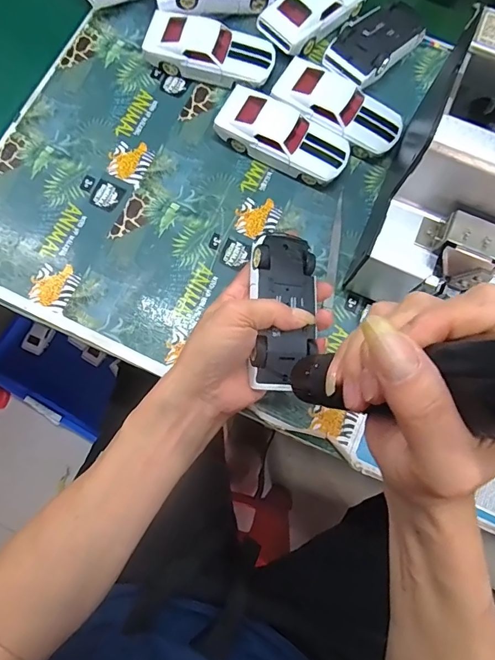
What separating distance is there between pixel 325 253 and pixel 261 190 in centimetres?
9.0

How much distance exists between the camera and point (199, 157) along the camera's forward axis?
421 mm

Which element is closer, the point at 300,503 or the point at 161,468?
the point at 161,468

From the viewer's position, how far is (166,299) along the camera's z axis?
39.0 cm

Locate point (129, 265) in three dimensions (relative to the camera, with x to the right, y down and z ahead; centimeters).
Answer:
(-11.1, -6.1, 39.6)

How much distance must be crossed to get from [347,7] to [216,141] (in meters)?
0.20

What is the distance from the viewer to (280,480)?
3.393 feet

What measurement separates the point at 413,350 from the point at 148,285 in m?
0.29

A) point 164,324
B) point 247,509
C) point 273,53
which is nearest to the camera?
point 164,324

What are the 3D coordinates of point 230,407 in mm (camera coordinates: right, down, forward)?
(-13, 60, 323)

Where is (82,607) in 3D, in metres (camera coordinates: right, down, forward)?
(-0.123, 0.207, 0.314)

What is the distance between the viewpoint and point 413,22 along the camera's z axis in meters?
0.43

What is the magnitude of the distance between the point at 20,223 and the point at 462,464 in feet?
1.35

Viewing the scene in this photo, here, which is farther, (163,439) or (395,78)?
(395,78)

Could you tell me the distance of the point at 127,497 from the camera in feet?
1.02

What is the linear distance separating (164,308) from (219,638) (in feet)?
1.05

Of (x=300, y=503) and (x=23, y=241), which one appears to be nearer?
(x=23, y=241)

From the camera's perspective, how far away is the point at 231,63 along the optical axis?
0.42 metres

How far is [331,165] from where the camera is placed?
404 mm

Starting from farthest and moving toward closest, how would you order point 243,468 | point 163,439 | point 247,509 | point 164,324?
point 243,468
point 247,509
point 164,324
point 163,439

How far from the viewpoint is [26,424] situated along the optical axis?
1.09 m

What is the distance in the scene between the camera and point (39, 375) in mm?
1067

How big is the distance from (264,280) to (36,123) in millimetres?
296
